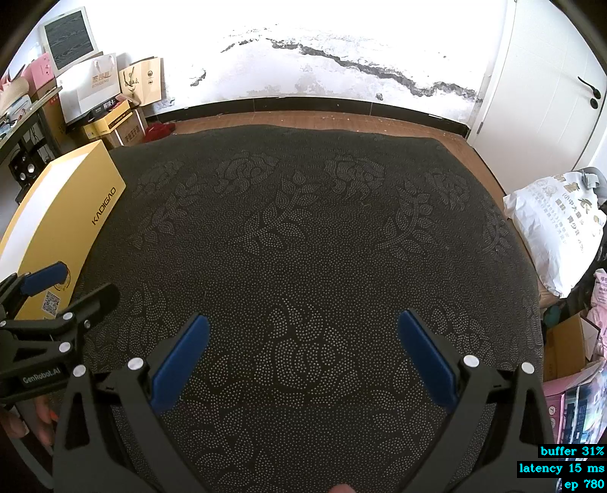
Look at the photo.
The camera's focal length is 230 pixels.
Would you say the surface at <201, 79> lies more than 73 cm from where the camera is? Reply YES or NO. YES
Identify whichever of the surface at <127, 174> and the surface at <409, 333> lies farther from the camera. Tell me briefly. The surface at <127, 174> is the more distant one.
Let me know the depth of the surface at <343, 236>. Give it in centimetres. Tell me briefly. Roughly 25.9 cm from the viewpoint.
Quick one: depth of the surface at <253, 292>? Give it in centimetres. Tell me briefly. It's 22.1 cm away.
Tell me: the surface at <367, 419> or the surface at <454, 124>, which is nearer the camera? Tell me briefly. That would be the surface at <367, 419>.
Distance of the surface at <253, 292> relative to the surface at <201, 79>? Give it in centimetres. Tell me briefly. Close to 161.3 cm.
